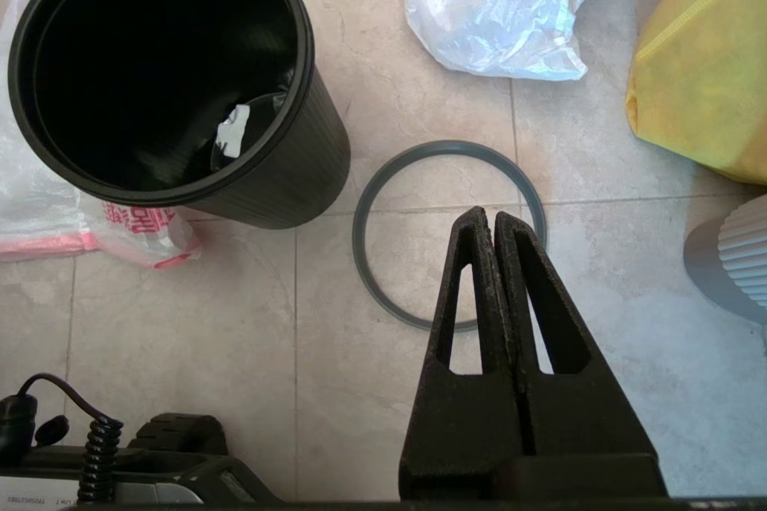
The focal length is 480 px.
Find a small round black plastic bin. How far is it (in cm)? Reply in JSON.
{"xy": [146, 51], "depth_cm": 51.3}
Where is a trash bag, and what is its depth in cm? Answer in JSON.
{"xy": [490, 21], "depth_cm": 57.0}
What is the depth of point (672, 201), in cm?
63.1
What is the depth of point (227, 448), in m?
0.598
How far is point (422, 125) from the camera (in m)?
0.655
